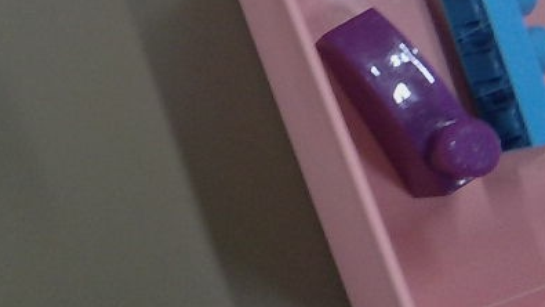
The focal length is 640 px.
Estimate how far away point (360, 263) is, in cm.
26.5
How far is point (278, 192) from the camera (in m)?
0.328
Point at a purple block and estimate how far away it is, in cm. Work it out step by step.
Position in the image: (440, 147)
Edges: (355, 16), (466, 183)
Size in pixels = sqrt((466 - 355)^2 + (183 - 16)^2) = 201 px
True size ≈ 9.4 cm
Depth = focal length * true size / size in pixels = 640 * 9.4 / 201 = 29.9 cm
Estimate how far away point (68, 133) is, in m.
0.327
